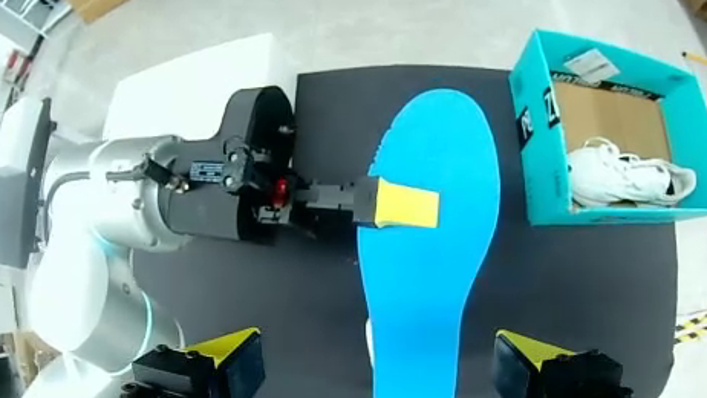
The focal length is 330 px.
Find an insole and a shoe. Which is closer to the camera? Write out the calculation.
Insole: at (436, 147), depth ≈ 20.7 cm
Shoe: at (603, 175), depth ≈ 43.4 cm
Comparison: 20.7 < 43.4
Closer: insole
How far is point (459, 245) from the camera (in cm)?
20.0
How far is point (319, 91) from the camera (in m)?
0.571
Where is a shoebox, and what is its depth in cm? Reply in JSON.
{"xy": [580, 89], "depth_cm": 52.3}
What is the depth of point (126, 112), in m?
0.454
